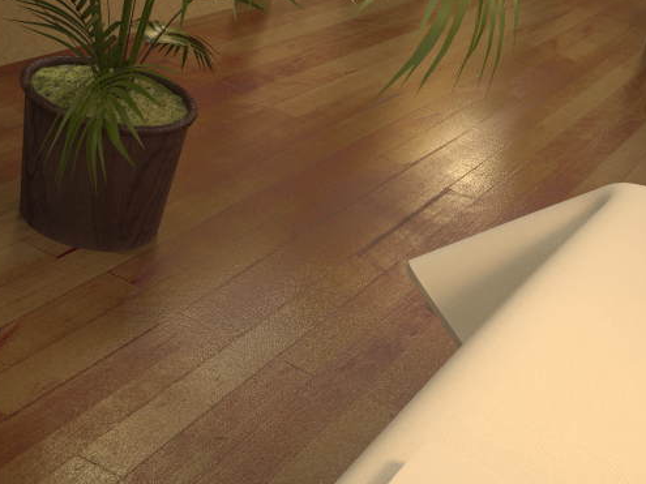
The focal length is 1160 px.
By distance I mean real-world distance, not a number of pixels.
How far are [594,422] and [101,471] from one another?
1.13 m

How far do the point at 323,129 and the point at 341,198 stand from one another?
1.41 ft

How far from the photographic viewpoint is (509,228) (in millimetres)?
1380

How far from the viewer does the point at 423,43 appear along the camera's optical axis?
5.49 ft

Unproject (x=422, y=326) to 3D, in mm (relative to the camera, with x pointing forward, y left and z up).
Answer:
(2482, -214, -183)

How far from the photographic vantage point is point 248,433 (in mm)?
2008

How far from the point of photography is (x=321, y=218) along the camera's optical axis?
111 inches

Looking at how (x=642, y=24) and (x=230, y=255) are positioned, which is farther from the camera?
(x=642, y=24)

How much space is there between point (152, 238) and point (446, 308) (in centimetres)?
126

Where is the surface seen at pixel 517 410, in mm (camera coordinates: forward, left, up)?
(868, -148, -128)

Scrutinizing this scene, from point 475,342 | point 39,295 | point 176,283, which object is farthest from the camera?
point 176,283

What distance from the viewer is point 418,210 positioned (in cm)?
301

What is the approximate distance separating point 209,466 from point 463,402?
3.65 feet

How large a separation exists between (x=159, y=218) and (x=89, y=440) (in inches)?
28.2

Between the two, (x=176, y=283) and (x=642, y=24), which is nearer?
(x=176, y=283)

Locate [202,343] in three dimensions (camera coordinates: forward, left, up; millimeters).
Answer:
(2220, 227, -194)

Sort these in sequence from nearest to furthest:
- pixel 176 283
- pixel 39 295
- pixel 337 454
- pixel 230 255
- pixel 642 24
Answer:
1. pixel 337 454
2. pixel 39 295
3. pixel 176 283
4. pixel 230 255
5. pixel 642 24

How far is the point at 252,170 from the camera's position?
296 cm

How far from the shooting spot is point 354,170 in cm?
313

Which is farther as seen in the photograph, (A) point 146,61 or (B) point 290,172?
(A) point 146,61

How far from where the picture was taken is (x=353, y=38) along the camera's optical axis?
4148mm

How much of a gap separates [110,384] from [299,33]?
7.34 feet

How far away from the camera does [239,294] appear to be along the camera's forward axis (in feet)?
7.92
